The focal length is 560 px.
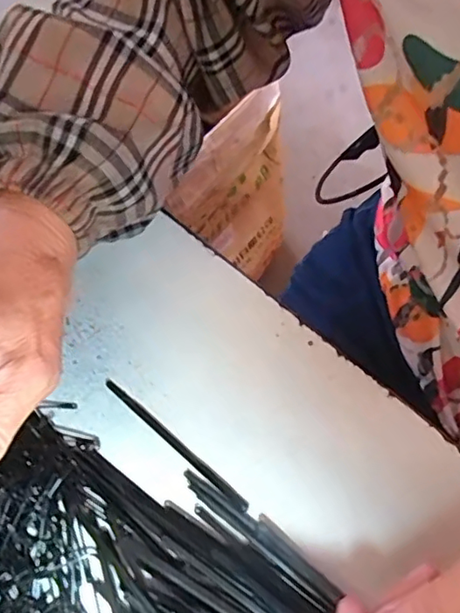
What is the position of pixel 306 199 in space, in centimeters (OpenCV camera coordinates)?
(16.4, -22.7, 121.4)

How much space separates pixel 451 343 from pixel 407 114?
14.3 centimetres

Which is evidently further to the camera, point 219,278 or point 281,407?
point 219,278

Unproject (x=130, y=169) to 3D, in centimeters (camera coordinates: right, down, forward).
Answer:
(-4.5, -6.2, 26.1)

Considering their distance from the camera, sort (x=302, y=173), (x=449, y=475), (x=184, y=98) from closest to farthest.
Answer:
(x=449, y=475)
(x=184, y=98)
(x=302, y=173)

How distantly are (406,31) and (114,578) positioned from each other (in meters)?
0.28

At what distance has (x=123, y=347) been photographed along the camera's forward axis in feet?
1.02

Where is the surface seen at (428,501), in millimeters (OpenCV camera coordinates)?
(94, 92, 260)

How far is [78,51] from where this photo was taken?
0.26 m

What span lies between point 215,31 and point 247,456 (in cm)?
22.3

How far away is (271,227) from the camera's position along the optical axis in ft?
3.44

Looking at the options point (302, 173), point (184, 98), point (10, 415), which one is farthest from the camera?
point (302, 173)

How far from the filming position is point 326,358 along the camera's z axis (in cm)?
29.5

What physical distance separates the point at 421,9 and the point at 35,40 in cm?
16.6

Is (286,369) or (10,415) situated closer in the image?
(10,415)

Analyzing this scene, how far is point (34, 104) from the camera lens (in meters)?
0.26

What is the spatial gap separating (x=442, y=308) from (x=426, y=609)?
180mm

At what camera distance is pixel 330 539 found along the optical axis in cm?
26.0

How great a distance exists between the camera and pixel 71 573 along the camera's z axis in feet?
0.88

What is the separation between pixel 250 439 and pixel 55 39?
0.685 feet

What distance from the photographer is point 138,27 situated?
0.913ft

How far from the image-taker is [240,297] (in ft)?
1.02
